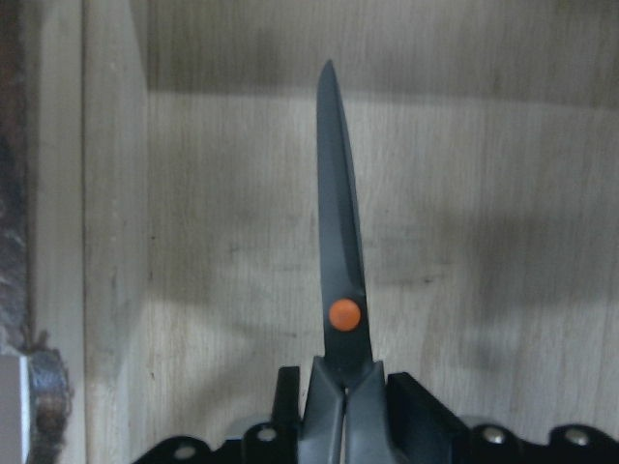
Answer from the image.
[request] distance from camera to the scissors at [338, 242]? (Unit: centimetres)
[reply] 14.4
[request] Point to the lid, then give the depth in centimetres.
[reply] No lid in this image.
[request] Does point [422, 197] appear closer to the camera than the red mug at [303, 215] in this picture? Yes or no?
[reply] No red mug visible.
